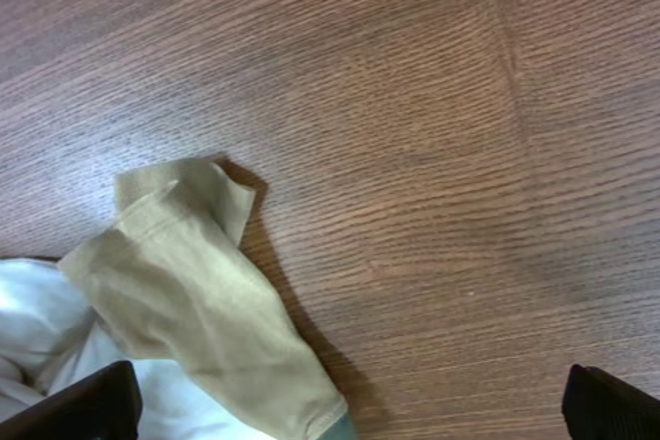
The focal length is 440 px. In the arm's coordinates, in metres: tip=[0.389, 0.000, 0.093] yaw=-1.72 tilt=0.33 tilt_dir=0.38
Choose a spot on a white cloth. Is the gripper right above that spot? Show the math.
White cloth: at (18, 340)
Where the gripper would land: (403, 268)
Error right in the image ~ -0.209 m
Error up in the image ~ -0.051 m
Image right, in the arm's axes = (cos(yaw), sin(yaw)) = (cos(-1.72), sin(-1.72)) = (-0.149, -0.989)
Image up, in the arm's axes = (-sin(yaw), cos(yaw)) = (0.989, -0.149)
Move = error right * image right + error up * image up = -0.209 * (-0.149, -0.989) + (-0.051) * (0.989, -0.149) = (-0.019, 0.214) m
Target = tip + move = (0.389, 0.000) + (-0.019, 0.214) = (0.370, 0.214) m
Distance to move = sqrt((-0.019)**2 + 0.214**2) = 0.215 m
Lined up (within 0.02 m)? 0.215 >= 0.02, so no
